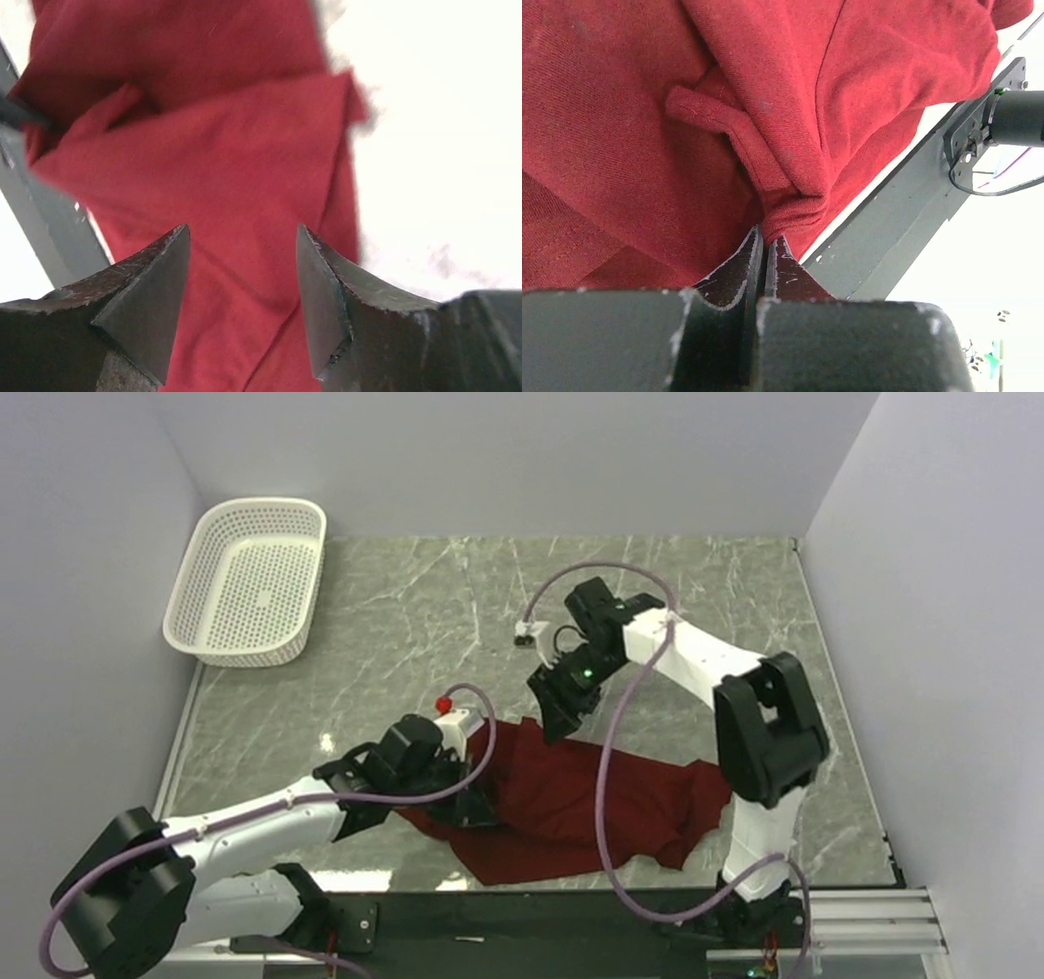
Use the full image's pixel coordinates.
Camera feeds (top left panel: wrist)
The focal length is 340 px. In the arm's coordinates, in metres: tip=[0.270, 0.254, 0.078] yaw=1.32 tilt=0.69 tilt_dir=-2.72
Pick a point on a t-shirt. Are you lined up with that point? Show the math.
T-shirt: pixel (229, 158)
Spot straight below the gripper: (293, 190)
Error right in the image ≈ -0.036 m
Error up in the image ≈ 0.018 m
Image right, in the arm's axes = (cos(yaw), sin(yaw)) = (cos(1.32), sin(1.32)) = (0.248, 0.969)
Image up, in the arm's axes = (-sin(yaw), cos(yaw)) = (-0.969, 0.248)
Move = error right * image right + error up * image up = -0.036 * (0.248, 0.969) + 0.018 * (-0.969, 0.248) = (-0.026, -0.030) m
New position = tip + move = (0.270, 0.254) + (-0.026, -0.030) = (0.244, 0.224) m
Length of the move = sqrt((-0.026)^2 + (-0.030)^2) = 0.040 m
Lined up (within 0.02 m)? 0.040 >= 0.02, so no
